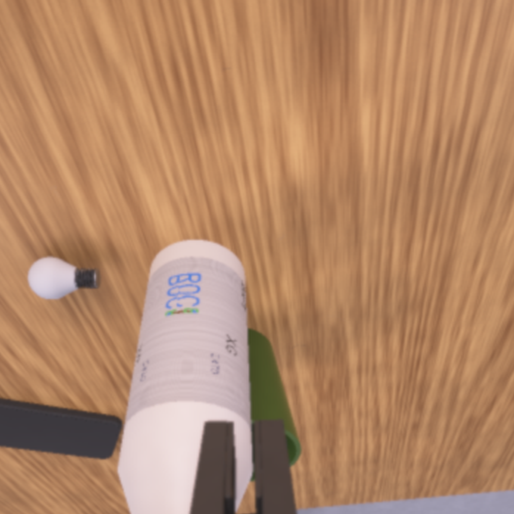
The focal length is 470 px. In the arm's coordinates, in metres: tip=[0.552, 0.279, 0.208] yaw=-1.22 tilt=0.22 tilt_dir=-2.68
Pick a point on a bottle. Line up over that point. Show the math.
Bottle: pixel (184, 391)
Going straight down, the gripper lands at: (237, 195)
Error right in the picture ≈ -0.025 m
Error up in the picture ≈ -0.028 m
Picture right, in the arm's axes = (cos(yaw), sin(yaw)) = (cos(-1.22), sin(-1.22)) = (0.344, -0.939)
Picture up, in the arm's axes = (-sin(yaw), cos(yaw)) = (0.939, 0.344)
Move = error right · picture right + error up · picture up = -0.025 · (0.344, -0.939) + (-0.028) · (0.939, 0.344) = (-0.035, 0.014) m
New position = tip + move = (0.552, 0.279) + (-0.035, 0.014) = (0.517, 0.293) m
Length of the move = √((-0.035)² + 0.014²) = 0.038 m
Already lined up (within 0.02 m)? 0.038 ≥ 0.02, so no
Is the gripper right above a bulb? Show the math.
Bulb: pixel (61, 277)
Going straight down, the gripper lands at: (237, 195)
Error right in the picture ≈ -0.101 m
Error up in the picture ≈ -0.037 m
Picture right, in the arm's axes = (cos(yaw), sin(yaw)) = (cos(-1.22), sin(-1.22)) = (0.344, -0.939)
Picture up, in the arm's axes = (-sin(yaw), cos(yaw)) = (0.939, 0.344)
Move = error right · picture right + error up · picture up = -0.101 · (0.344, -0.939) + (-0.037) · (0.939, 0.344) = (-0.069, 0.082) m
New position = tip + move = (0.552, 0.279) + (-0.069, 0.082) = (0.483, 0.361) m
Length of the move = √((-0.069)² + 0.082²) = 0.107 m
Lined up (within 0.02 m)? 0.107 ≥ 0.02, so no
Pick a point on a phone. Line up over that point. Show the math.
Phone: pixel (24, 424)
Going straight down, the gripper lands at: (237, 195)
Error right in the picture ≈ -0.187 m
Error up in the picture ≈ -0.205 m
Picture right, in the arm's axes = (cos(yaw), sin(yaw)) = (cos(-1.22), sin(-1.22)) = (0.344, -0.939)
Picture up, in the arm's axes = (-sin(yaw), cos(yaw)) = (0.939, 0.344)
Move = error right · picture right + error up · picture up = -0.187 · (0.344, -0.939) + (-0.205) · (0.939, 0.344) = (-0.257, 0.105) m
New position = tip + move = (0.552, 0.279) + (-0.257, 0.105) = (0.295, 0.384) m
Length of the move = √((-0.257)² + 0.105²) = 0.278 m
Already lined up (within 0.02 m)? 0.278 ≥ 0.02, so no
